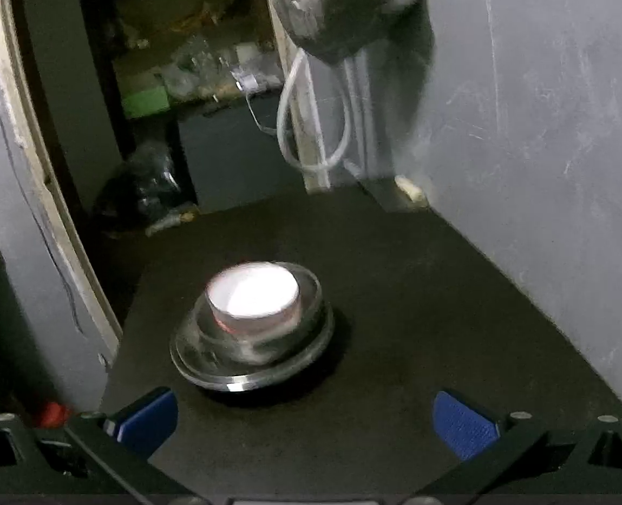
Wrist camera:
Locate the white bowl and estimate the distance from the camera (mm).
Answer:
(253, 292), 369 mm
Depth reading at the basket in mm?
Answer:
No basket in view, so I can't say.
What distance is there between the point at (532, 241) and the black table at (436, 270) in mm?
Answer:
131 mm
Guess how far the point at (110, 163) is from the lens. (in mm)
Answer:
1956 mm
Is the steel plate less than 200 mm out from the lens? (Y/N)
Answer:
N
